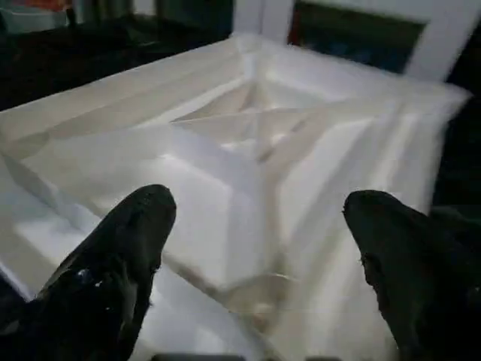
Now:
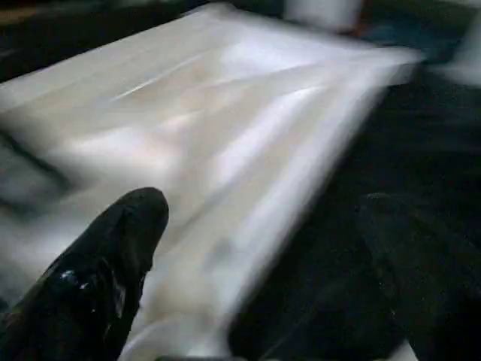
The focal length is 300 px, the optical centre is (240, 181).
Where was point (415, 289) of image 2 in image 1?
on the gripper
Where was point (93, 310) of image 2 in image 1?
on the gripper
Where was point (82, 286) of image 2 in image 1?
on the gripper
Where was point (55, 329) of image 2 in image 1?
on the gripper
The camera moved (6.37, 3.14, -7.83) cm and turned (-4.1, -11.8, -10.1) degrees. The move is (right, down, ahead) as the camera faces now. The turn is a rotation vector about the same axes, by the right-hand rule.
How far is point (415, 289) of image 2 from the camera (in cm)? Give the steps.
Same point in image 1: it moves with the camera, so can't triangulate
Estimated depth ≈ 6.9 cm
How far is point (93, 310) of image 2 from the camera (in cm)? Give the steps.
Same point in image 1: it moves with the camera, so can't triangulate
Estimated depth ≈ 6.0 cm
